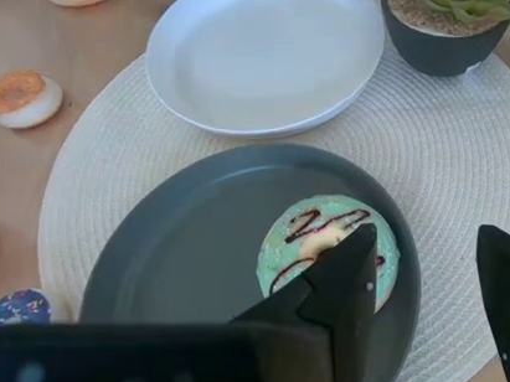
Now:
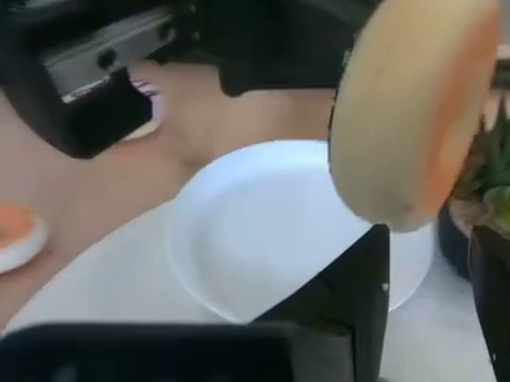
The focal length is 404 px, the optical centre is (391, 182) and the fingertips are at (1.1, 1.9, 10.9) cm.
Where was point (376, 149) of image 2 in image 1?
out of view
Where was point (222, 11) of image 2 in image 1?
out of view
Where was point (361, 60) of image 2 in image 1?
out of view
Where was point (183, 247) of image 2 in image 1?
[169, 86]
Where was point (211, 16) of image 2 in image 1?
out of view
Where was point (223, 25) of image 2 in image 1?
out of view
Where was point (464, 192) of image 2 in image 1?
out of view
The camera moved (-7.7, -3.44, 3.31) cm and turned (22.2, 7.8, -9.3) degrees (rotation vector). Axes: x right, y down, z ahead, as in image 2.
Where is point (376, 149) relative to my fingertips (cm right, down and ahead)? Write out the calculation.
Match in image 1: out of view, so can't triangulate
Estimated depth ≈ 9.9 cm
Right of the camera = (x - centre x) * depth / focal length = (376 - 391) * 9.9 / 404 = -0.4 cm
Down from the camera = (y - centre y) * depth / focal length = (149 - 182) * 9.9 / 404 = -0.8 cm
Offset = (right, down, depth) - fingertips = (-0.4, -0.8, 9.9) - (1.1, 1.9, 10.9) = (-1.5, -2.7, -1.0) cm
Is that point where the fingertips would close? no
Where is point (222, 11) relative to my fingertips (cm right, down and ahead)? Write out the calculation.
Match in image 1: out of view, so can't triangulate
Estimated depth ≈ 12.4 cm
Right of the camera = (x - centre x) * depth / focal length = (222 - 391) * 12.4 / 404 = -5.2 cm
Down from the camera = (y - centre y) * depth / focal length = (11 - 182) * 12.4 / 404 = -5.2 cm
Offset = (right, down, depth) - fingertips = (-5.2, -5.2, 12.4) - (1.1, 1.9, 10.9) = (-6.3, -7.1, 1.5) cm
Is that point where the fingertips would close? no
